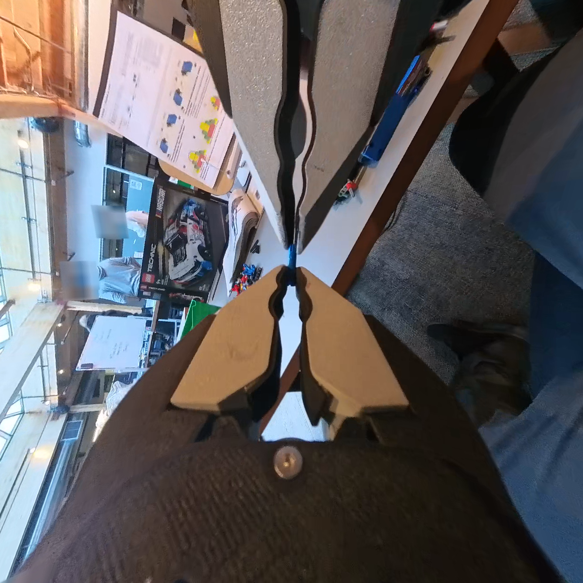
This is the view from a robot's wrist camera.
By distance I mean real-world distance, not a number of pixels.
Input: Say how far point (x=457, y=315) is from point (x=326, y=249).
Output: roughly 69.6cm
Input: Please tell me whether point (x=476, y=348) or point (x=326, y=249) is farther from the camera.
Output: point (x=476, y=348)
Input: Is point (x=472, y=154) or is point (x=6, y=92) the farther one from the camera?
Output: point (x=6, y=92)
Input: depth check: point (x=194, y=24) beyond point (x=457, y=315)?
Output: no
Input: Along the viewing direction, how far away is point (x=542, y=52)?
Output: roughly 72.3cm
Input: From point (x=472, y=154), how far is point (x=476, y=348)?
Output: roughly 59.4cm
